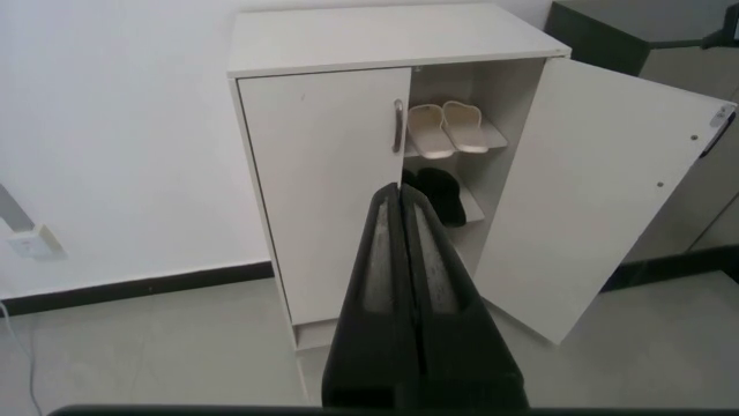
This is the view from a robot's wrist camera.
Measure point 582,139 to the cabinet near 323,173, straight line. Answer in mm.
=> I'd say 501 mm.
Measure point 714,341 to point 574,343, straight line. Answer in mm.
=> I'd say 491 mm.
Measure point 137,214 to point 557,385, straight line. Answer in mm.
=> I'd say 1351 mm.
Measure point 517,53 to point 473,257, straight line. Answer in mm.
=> I'd say 646 mm.
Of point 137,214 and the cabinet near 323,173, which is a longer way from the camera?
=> Point 137,214 is more distant.
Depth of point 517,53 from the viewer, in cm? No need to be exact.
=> It's about 64 cm away.
